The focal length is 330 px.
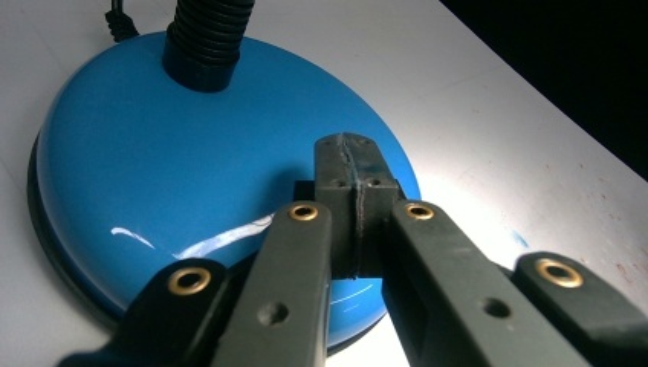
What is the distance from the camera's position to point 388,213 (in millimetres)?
83

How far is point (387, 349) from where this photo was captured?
0.120 meters

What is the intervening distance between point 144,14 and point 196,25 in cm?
9.1

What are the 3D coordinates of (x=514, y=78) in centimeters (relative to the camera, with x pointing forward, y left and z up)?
(42.5, -24.5, 13.6)

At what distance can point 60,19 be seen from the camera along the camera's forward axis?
14.3 centimetres

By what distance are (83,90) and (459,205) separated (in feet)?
0.608

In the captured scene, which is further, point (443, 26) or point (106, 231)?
point (443, 26)

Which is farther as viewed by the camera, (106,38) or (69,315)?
(106,38)

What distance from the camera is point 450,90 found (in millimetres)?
298

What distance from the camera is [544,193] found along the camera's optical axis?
10.24 inches

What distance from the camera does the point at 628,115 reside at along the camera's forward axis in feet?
1.357

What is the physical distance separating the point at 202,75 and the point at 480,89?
30.8cm

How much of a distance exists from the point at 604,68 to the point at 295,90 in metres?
0.458

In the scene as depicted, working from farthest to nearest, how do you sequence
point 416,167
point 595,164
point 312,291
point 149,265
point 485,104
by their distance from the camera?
point 595,164, point 485,104, point 416,167, point 149,265, point 312,291

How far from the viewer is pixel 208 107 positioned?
11.6 centimetres

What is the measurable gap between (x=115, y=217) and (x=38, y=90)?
0.074 meters

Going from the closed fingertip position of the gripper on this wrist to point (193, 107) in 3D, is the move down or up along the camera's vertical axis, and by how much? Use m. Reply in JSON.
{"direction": "up", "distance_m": 0.021}

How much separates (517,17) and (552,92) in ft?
0.369

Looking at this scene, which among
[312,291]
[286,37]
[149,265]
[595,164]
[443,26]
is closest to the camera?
[312,291]

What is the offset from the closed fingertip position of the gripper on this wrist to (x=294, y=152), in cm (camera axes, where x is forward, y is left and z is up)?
(1.5, 1.6, 0.7)

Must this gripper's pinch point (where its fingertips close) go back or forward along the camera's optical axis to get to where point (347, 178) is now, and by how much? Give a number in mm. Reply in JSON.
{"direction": "back", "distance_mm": 22}

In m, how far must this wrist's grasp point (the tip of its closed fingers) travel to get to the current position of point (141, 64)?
0.077

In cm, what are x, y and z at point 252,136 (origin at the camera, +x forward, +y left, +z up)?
(11.7, 2.5, 1.7)

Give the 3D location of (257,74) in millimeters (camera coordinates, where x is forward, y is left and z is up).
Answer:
(141, 28, 47)

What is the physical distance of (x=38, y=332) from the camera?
0.265ft

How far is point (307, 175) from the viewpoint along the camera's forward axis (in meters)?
0.119
